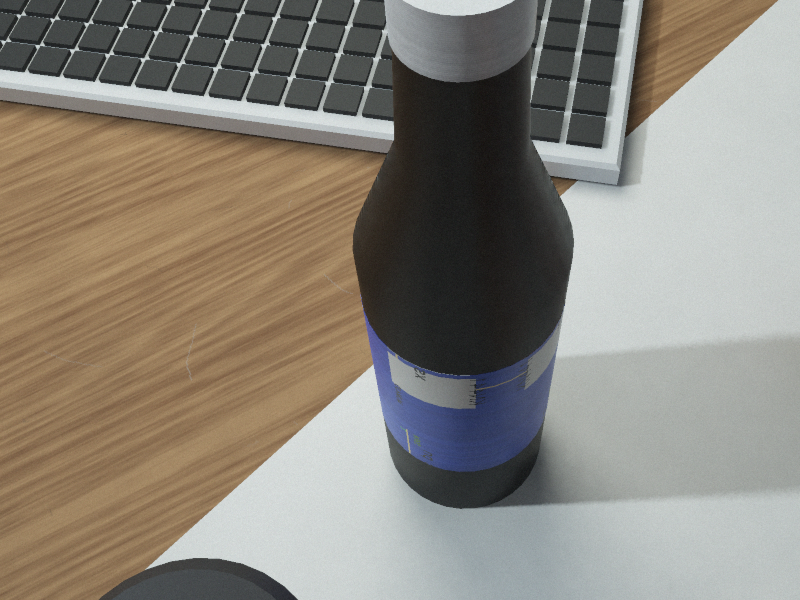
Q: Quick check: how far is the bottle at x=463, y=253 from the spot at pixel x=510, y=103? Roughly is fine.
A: 4 cm
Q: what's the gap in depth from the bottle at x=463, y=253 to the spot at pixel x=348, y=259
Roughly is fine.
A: 20 cm
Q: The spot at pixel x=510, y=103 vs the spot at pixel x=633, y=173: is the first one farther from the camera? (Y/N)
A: N
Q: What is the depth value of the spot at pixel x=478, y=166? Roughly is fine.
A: 21 cm
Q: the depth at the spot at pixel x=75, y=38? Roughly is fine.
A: 48 cm
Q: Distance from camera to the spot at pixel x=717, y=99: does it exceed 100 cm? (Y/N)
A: N
